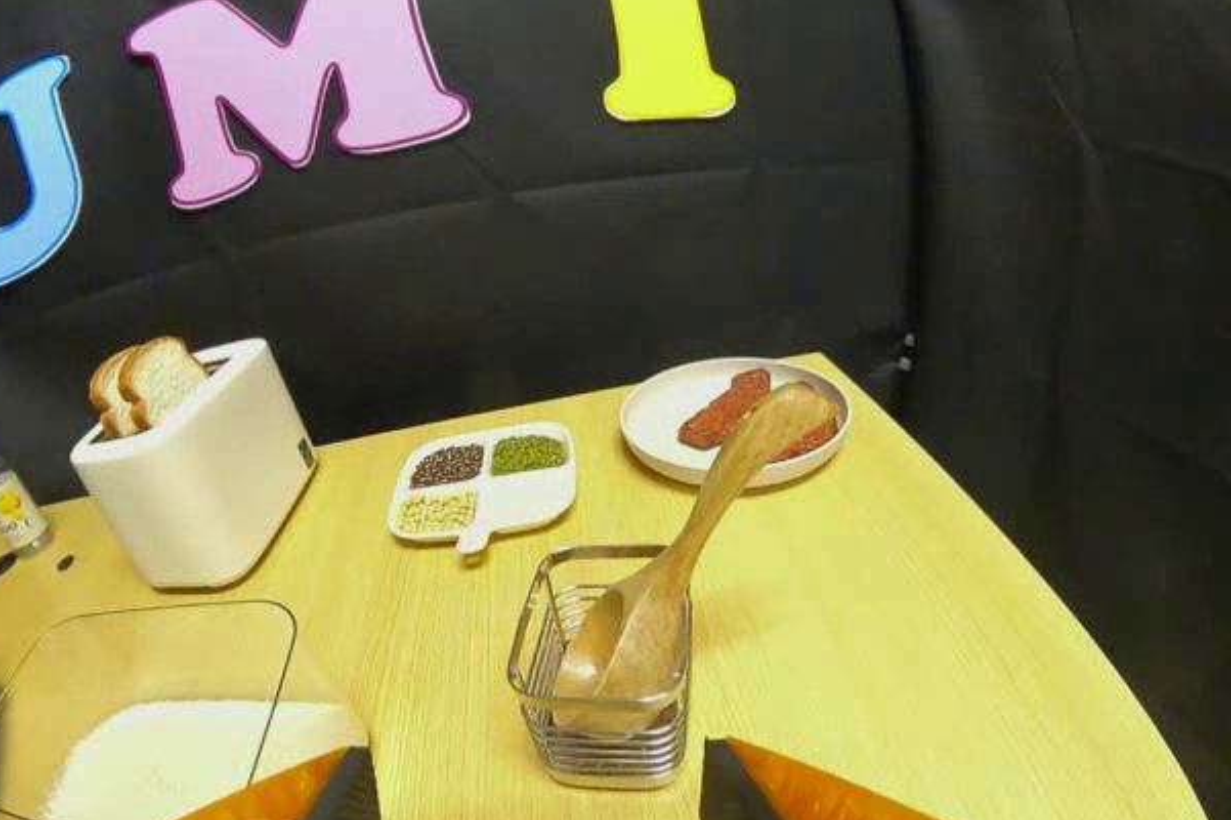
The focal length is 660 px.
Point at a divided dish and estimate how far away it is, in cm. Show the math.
Pixel: (488, 480)
Endpoints: (390, 507), (576, 476)
Apparent size = √((576 − 390)² + (507 − 476)²) = 189 px
True size ≈ 16.0 cm
Distance = focal length × true size / apparent size = 660 × 16.0 / 189 = 55.9 cm
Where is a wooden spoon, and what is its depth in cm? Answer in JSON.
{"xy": [697, 534], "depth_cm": 28.2}
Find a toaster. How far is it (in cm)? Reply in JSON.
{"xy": [197, 462], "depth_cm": 46.4}
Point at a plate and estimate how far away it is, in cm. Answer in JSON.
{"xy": [658, 425], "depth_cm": 59.7}
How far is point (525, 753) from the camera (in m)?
0.327
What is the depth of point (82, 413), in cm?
71.2
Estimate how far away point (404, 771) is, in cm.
32.8
